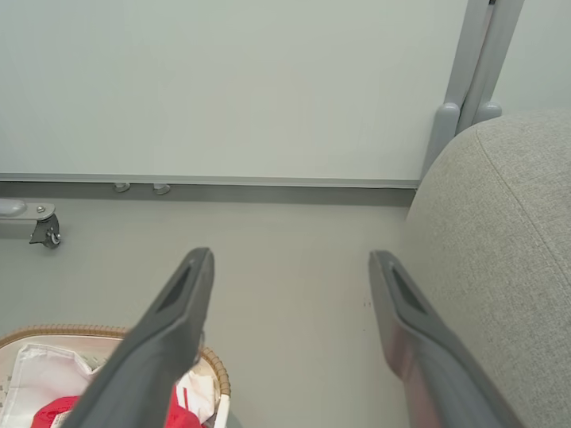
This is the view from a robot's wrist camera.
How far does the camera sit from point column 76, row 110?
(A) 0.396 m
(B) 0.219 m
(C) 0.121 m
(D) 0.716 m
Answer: (D)
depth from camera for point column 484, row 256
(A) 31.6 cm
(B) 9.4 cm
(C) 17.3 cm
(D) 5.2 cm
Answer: (A)
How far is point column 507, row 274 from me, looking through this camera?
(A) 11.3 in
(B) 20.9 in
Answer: (A)
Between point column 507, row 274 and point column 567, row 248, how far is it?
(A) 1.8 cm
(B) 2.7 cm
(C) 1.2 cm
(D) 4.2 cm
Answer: (D)
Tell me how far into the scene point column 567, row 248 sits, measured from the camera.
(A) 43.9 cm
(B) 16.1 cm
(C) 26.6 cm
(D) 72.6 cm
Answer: (C)
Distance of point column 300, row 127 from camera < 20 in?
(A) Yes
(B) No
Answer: (B)
